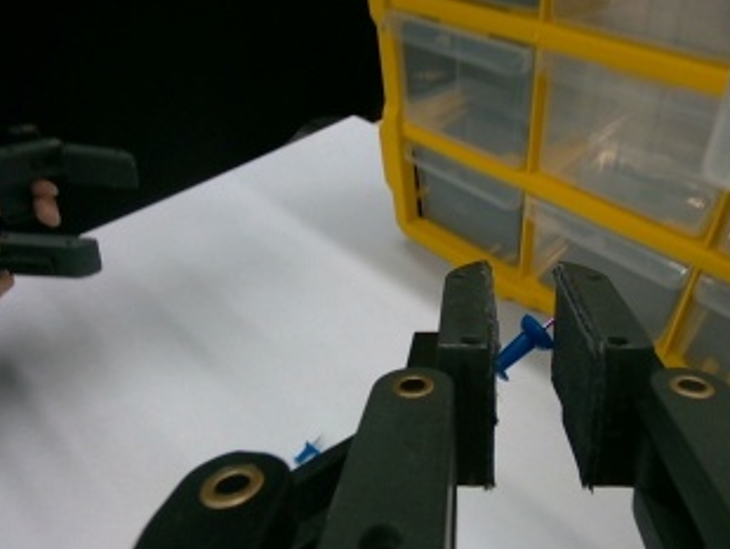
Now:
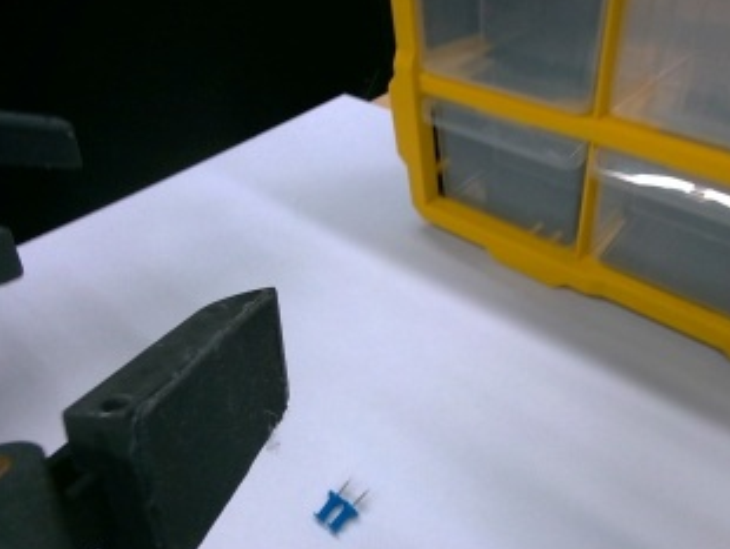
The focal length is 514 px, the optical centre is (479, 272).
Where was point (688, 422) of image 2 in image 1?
hidden
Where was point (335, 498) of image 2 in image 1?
[310, 447]
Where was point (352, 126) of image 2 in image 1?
[355, 147]
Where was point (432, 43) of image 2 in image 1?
[413, 98]
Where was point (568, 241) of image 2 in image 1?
[515, 263]
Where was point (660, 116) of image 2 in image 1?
[574, 177]
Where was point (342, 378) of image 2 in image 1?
[325, 359]
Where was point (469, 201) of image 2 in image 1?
[442, 223]
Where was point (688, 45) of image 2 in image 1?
[590, 129]
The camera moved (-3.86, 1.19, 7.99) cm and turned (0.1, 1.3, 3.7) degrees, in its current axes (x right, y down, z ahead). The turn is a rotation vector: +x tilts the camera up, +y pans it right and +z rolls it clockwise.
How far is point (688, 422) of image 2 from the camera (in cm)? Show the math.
Same point in image 1: hidden, so can't triangulate
Estimated depth ~ 26.5 cm
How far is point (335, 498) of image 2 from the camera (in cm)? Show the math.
Same point in image 1: (310, 447)
Lens distortion: small
Without the rotation = (310, 447) rotated by (-0.1, -1.3, -3.7) degrees = (309, 460)
Disparity in y = 460 - 498 = -38 px
Pixels from centre = 460 - 272 = 188 px
Depth = (focal length * move down - pixels from centre * move ahead) / disparity = (514 * 1.19 - 188 * 7.99) / (-38) = (611.66 - 1502.12) / (-38) = -890.46 / (-38) = 23.4 cm
